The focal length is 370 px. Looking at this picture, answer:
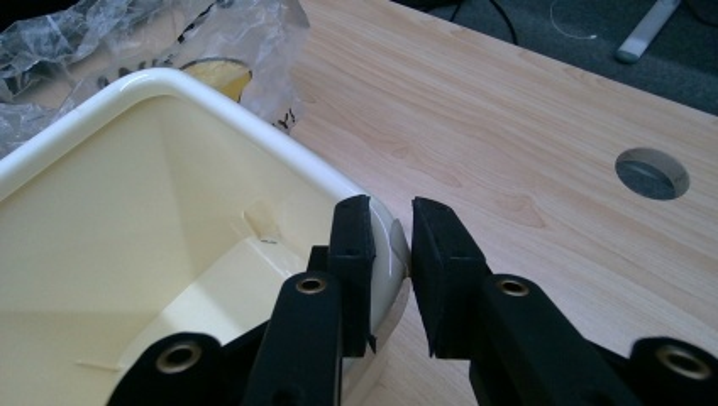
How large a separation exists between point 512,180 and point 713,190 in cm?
14.2

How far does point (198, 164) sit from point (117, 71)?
58 millimetres

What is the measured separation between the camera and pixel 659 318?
0.229 m

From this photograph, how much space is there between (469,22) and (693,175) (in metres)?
1.317

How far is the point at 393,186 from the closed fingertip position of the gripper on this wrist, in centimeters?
18.8

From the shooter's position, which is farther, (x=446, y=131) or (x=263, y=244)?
(x=446, y=131)

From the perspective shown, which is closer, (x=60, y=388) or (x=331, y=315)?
(x=331, y=315)

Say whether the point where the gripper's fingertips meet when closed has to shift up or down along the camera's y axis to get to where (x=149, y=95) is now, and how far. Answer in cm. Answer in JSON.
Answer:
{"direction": "up", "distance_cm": 5.5}

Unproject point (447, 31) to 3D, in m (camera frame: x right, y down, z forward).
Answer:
(0.096, -0.185, 0.394)

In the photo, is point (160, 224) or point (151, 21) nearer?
point (160, 224)

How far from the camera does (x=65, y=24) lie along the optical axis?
0.236 m

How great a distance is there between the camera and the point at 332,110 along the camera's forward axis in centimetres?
34.9

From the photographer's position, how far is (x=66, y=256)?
18.1 cm

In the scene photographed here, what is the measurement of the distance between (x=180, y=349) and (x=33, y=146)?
0.446 feet

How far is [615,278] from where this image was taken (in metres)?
0.244

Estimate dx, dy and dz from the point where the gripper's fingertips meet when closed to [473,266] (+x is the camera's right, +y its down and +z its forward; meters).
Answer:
(0.014, 0.006, -0.039)

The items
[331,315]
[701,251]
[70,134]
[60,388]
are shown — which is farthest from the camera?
[701,251]

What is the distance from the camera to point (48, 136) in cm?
14.4

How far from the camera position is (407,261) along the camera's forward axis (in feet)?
0.314

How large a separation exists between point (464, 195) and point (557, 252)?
0.251 feet

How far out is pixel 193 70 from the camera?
0.645 ft

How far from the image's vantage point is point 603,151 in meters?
0.297

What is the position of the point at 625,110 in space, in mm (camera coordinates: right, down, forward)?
(231, -80, 316)

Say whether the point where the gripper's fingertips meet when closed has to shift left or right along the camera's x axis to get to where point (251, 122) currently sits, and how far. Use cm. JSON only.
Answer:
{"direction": "left", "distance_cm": 4.9}

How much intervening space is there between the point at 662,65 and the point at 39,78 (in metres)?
1.580

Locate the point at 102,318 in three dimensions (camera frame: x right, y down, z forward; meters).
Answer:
(-0.151, 0.069, 0.216)

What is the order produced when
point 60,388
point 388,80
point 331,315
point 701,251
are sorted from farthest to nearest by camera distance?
point 388,80 → point 701,251 → point 60,388 → point 331,315
